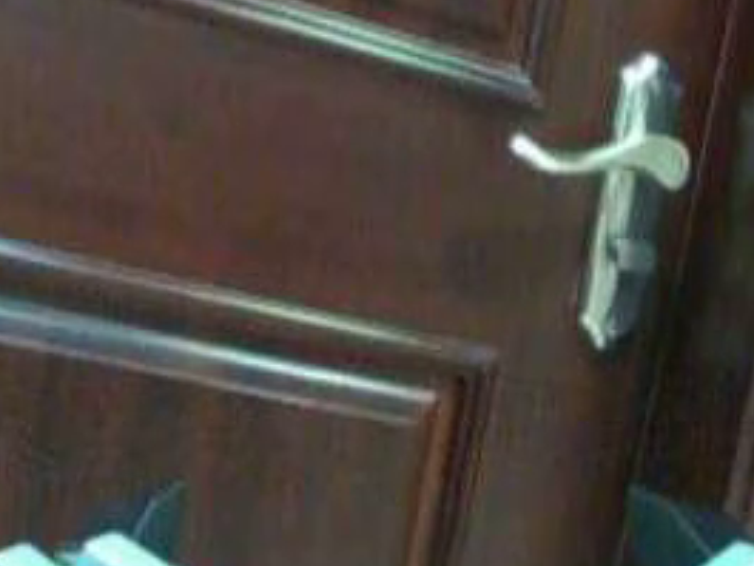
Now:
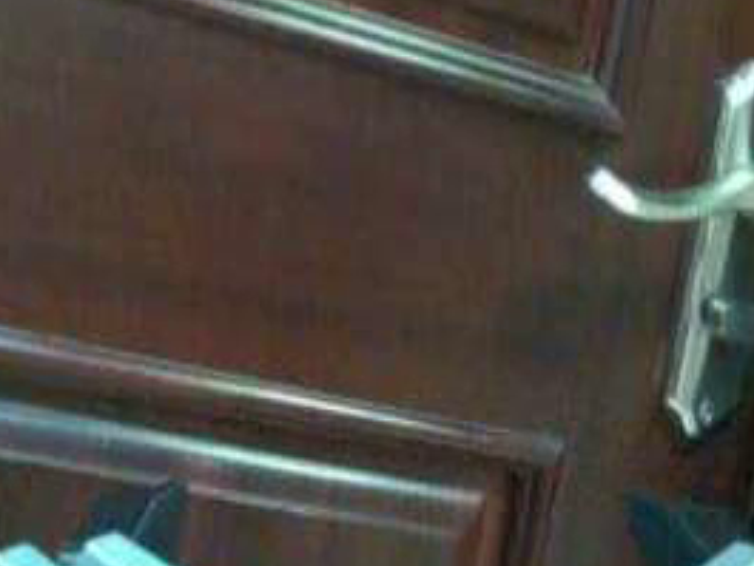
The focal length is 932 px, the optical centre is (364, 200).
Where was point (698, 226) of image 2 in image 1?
[603, 179]
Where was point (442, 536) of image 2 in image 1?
[404, 423]
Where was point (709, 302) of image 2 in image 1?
[612, 241]
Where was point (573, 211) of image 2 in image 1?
[504, 170]
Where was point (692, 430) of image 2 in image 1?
[601, 343]
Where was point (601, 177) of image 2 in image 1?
[520, 142]
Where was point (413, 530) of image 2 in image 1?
[381, 418]
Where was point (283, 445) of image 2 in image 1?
[279, 349]
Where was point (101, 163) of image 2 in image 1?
[142, 131]
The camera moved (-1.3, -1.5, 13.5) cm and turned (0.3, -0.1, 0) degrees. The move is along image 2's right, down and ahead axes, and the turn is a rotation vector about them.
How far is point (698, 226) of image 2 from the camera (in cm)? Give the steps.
Same point in image 1: (603, 179)
Lens distortion: small
Corrected for the turn = (603, 179) rotated by (-0.3, 0.1, 0) degrees = (605, 184)
Parallax in x = 605 − 698 = -93 px
Pixels from centre = 605 − 364 = 241 px
Depth = (focal length × move right − pixels from centre × move ahead) ÷ parallax = (932 × (-1.3) − 241 × 13.5) ÷ (-93) = (-1211.6 − 3253.5) ÷ (-93) = -4465.1 ÷ (-93) = 48.0 cm
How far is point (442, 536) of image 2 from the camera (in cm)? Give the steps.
Same point in image 1: (404, 423)
Lens distortion: small, but non-square pixels can throw off triangulation
Estimated depth ≈ 47.4 cm
